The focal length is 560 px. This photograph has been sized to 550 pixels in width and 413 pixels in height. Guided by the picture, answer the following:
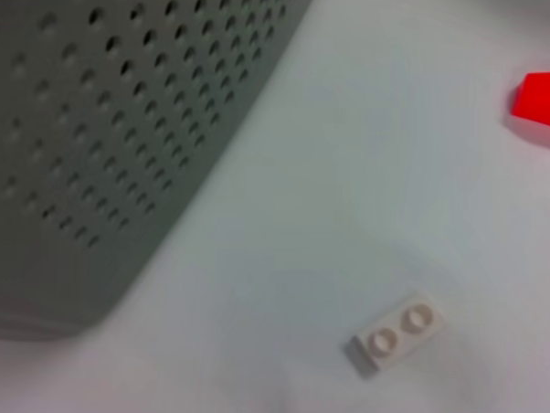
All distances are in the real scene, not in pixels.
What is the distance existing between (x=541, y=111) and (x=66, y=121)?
0.186 meters

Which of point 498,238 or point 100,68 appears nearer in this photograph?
point 100,68

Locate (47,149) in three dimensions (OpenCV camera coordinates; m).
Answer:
(-0.054, -0.013, 0.132)

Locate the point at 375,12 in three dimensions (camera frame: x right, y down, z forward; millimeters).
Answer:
(46, -89, 260)

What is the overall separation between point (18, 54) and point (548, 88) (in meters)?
0.199

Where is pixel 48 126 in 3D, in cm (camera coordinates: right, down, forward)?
(-5.2, -1.8, 12.8)

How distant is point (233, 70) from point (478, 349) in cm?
13.7

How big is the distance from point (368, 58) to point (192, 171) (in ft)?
0.328

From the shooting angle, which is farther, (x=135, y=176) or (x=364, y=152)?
(x=364, y=152)

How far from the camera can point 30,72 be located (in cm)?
11.5

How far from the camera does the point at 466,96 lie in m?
0.243

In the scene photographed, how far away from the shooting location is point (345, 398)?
0.682ft

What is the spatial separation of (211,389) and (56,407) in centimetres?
6.0

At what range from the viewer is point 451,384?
207mm

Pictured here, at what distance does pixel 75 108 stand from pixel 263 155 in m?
0.116

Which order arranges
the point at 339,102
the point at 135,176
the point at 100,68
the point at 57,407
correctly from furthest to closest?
the point at 339,102 > the point at 57,407 > the point at 135,176 > the point at 100,68

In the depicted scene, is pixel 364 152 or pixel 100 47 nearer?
pixel 100 47

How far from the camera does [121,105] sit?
148 mm

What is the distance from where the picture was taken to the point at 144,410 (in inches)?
8.32

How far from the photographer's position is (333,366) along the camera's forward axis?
0.212 m

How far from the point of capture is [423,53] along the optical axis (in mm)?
251

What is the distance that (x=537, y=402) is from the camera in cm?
20.4

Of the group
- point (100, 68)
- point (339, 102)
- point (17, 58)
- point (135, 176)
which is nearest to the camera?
point (17, 58)
